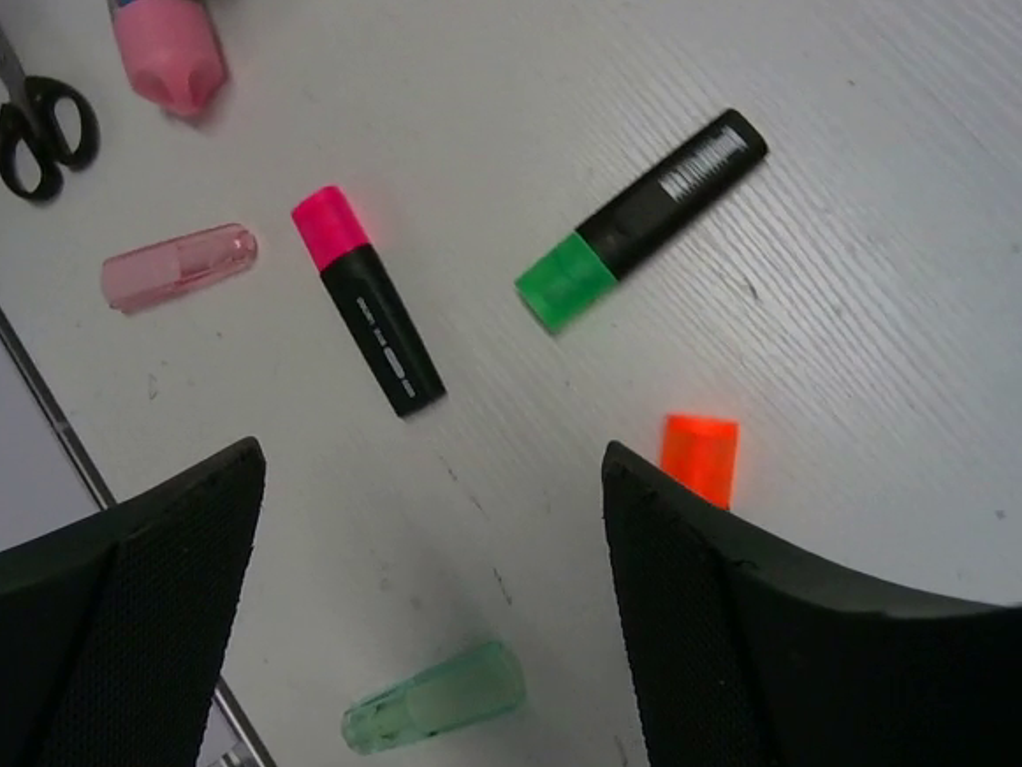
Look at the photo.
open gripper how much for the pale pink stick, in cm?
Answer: 3cm
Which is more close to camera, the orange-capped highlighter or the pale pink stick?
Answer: the orange-capped highlighter
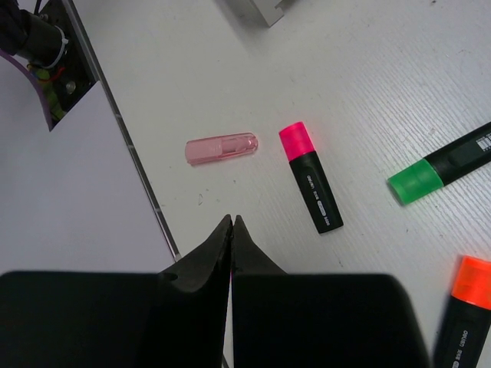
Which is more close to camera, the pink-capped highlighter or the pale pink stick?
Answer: the pink-capped highlighter
